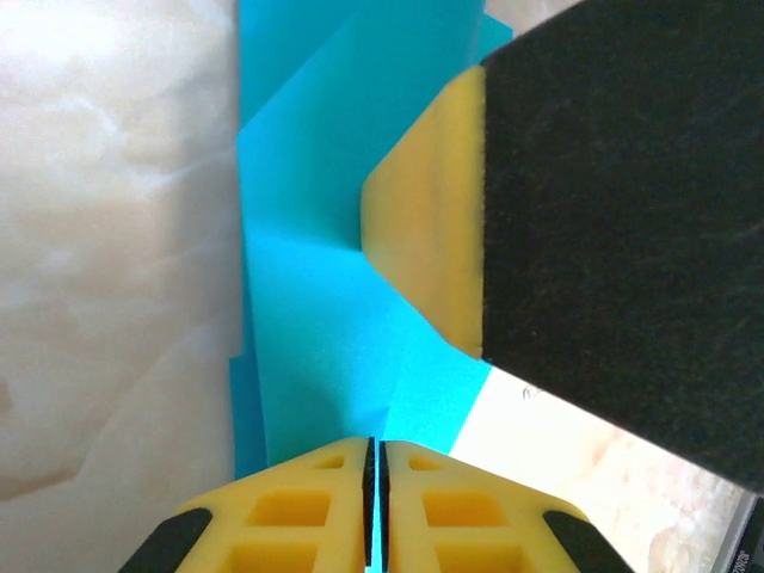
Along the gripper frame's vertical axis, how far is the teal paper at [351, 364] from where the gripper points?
1.1 cm up

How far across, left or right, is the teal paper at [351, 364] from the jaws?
0.6 cm left

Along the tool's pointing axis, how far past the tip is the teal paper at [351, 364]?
1.8 cm

